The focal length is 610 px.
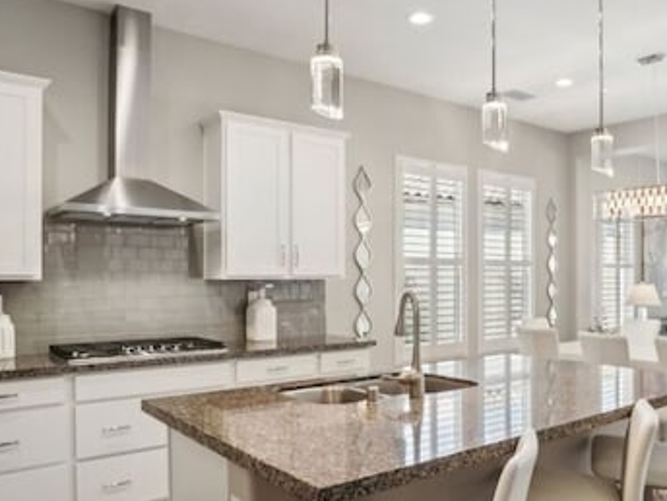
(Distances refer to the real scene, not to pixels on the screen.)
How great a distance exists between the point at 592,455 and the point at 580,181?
5.11 metres

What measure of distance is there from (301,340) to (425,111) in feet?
8.12

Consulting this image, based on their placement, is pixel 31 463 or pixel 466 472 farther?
pixel 31 463

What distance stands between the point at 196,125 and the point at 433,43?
1756mm

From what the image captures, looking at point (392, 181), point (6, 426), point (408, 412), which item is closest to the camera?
point (408, 412)

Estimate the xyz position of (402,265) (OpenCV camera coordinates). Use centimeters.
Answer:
(62, 13, 529)

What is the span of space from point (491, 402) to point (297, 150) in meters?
2.71

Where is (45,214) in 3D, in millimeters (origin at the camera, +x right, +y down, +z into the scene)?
(-1676, -207, 3774)

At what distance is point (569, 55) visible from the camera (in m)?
4.46

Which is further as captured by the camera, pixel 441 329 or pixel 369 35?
pixel 441 329

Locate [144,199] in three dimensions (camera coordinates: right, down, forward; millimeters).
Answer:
(-1075, -293, 3649)

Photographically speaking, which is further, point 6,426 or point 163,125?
point 163,125

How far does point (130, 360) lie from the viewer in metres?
3.42

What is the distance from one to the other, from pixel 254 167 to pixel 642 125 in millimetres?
4309

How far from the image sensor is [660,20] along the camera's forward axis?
378cm

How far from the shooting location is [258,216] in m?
4.17

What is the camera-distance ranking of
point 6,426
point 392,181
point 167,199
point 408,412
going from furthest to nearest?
point 392,181 → point 167,199 → point 6,426 → point 408,412

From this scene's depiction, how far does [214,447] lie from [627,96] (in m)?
5.14

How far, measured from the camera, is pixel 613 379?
97.1 inches

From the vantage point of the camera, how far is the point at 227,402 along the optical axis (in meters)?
2.18

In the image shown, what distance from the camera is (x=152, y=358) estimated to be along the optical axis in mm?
3467

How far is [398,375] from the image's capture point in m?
2.49

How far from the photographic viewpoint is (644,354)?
460 cm
